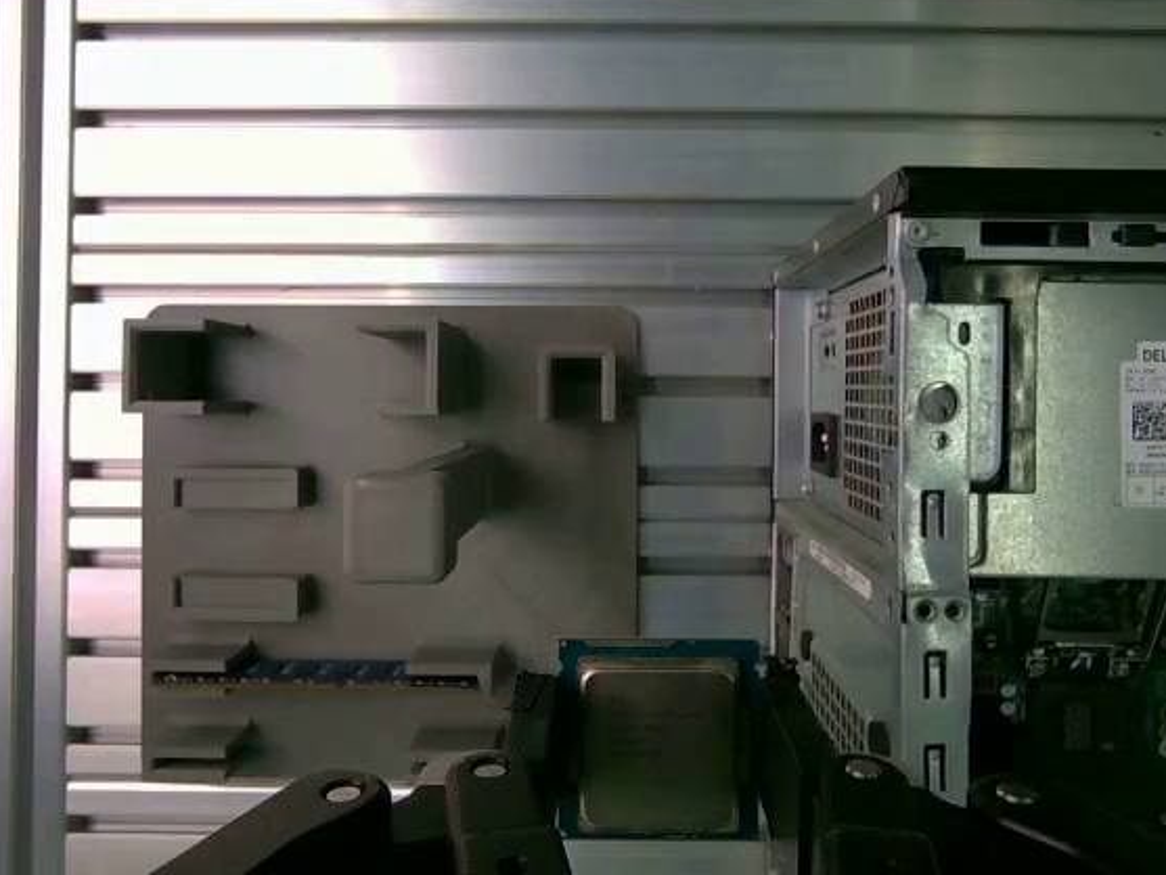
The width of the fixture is 8.6 inches.
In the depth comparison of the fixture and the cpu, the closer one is the cpu.
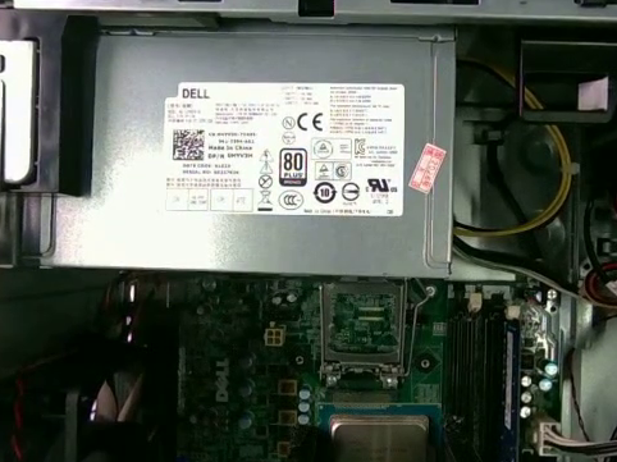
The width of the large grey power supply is 3.1 inches.
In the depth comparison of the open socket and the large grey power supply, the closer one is the large grey power supply.
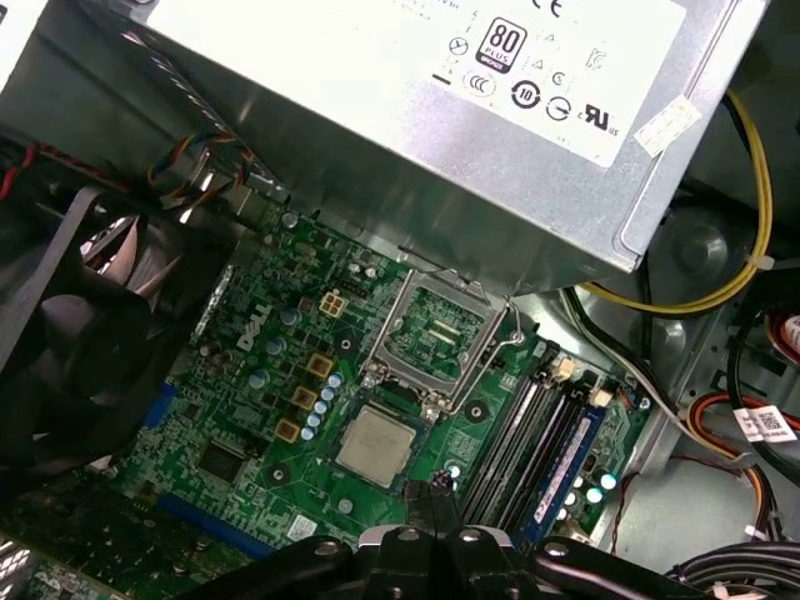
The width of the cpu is 1.3 inches.
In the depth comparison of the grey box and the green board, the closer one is the grey box.
